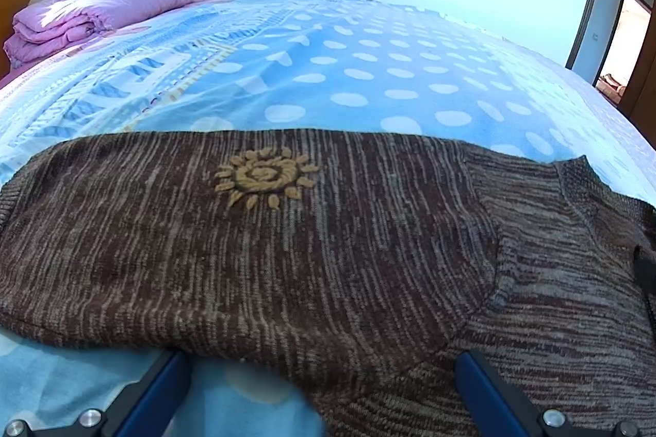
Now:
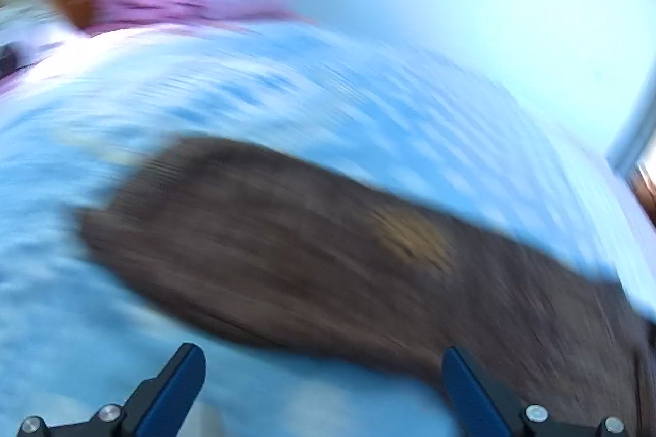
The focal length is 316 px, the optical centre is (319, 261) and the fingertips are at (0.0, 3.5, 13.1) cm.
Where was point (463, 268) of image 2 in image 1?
[340, 192]
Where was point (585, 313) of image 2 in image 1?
[547, 217]
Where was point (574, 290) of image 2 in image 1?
[527, 190]
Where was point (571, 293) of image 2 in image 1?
[522, 195]
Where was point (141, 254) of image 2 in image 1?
out of view
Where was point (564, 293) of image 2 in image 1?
[512, 196]
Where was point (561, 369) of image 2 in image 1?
[518, 305]
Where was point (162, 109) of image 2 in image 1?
[32, 135]
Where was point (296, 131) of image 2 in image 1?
[150, 106]
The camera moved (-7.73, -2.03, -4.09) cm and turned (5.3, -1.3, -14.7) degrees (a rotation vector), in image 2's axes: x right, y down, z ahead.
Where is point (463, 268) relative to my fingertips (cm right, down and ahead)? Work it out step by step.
Same point in image 1: (340, 192)
Lens distortion: too large to triangulate
Depth ≈ 19.4 cm
Right of the camera ≈ 9.5 cm
Down from the camera ≈ 0.5 cm
Offset = (right, down, depth) - fingertips = (9.5, 0.5, 19.4) - (0.0, 3.5, 13.1) = (9.5, -3.0, 6.3) cm
Would the fingertips close on that exact spot? no
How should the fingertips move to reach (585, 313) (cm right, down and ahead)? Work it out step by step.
Same point in image 1: (547, 217)
Lens distortion: too large to triangulate
Depth ≈ 18.9 cm
Right of the camera ≈ 21.9 cm
Down from the camera ≈ 4.3 cm
Offset = (right, down, depth) - fingertips = (21.9, 4.3, 18.9) - (0.0, 3.5, 13.1) = (21.9, 0.8, 5.8) cm
Would the fingertips close on that exact spot? no
